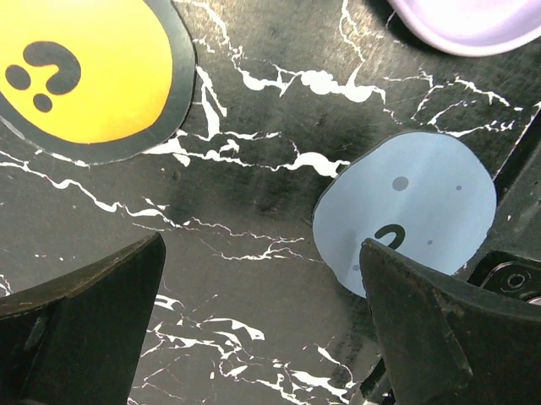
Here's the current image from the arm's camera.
**Question:** Is the lilac tray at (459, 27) to your left, gripper-wise? Answer yes or no.
**Answer:** No.

**Question:** Relative to my fingertips, how far to the side is the grey-blue coaster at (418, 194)? Answer in inches. Round it. Positive means right.
**Answer:** 3

